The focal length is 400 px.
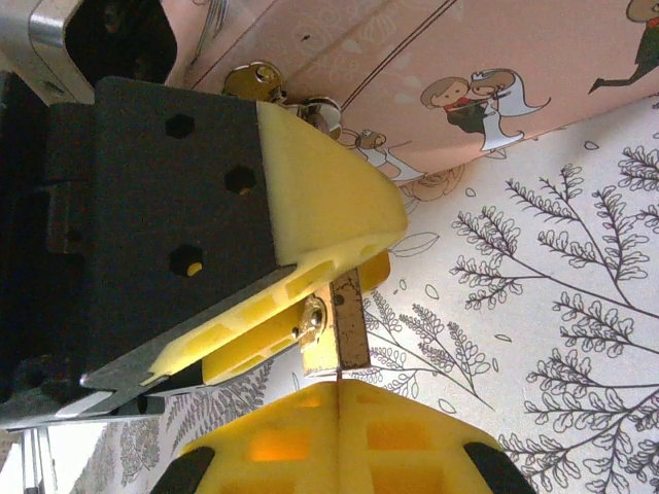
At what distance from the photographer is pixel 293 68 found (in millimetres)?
98

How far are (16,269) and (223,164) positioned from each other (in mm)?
41

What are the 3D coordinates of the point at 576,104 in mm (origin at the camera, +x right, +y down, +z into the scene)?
(68, -40, 112)

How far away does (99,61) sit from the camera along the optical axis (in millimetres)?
106

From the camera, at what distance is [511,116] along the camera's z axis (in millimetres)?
118

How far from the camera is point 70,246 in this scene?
0.073 metres

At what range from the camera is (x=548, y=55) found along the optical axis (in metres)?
0.097

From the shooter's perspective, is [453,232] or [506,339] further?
[453,232]

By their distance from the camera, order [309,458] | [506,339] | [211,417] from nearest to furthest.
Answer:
[309,458], [506,339], [211,417]

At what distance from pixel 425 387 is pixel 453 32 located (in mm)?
102

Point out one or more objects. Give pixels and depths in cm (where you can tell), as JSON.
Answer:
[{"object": "pink box", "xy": [535, 62], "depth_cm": 9.9}, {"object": "key", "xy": [339, 380]}, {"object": "padlock", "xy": [345, 324], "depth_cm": 8.9}, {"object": "counter", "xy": [577, 341], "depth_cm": 10.2}]

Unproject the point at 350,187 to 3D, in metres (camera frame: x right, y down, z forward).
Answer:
(0.004, -0.012, 0.082)

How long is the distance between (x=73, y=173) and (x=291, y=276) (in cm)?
4.7

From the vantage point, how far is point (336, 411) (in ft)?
0.243

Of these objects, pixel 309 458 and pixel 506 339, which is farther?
pixel 506 339

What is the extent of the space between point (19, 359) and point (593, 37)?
0.134 meters

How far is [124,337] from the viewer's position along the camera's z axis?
0.063 metres

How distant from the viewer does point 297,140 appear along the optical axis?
78mm
